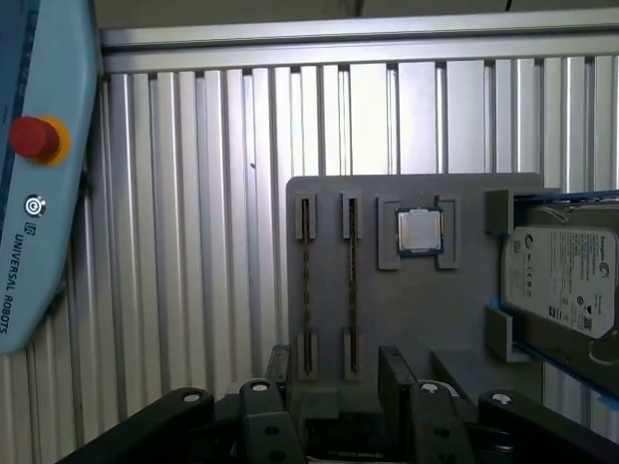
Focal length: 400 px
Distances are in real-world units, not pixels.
Tell me how far it is between point (200, 320) and point (534, 277). Tell me briefly. Answer: 25.7 cm or so.
Please tell me the depth of point (37, 67) as seen from the camera. Tell me briefly. Answer: It's roughly 28.4 cm from the lens.
How much is the distance from point (237, 173) to point (581, 435)? Tell me briefly. Answer: That's roughly 28.3 cm.
Ranking point (200, 320) and point (581, 435) by distance from the camera, which comes out farther? Tell me briefly. Answer: Point (200, 320) is the farther one.
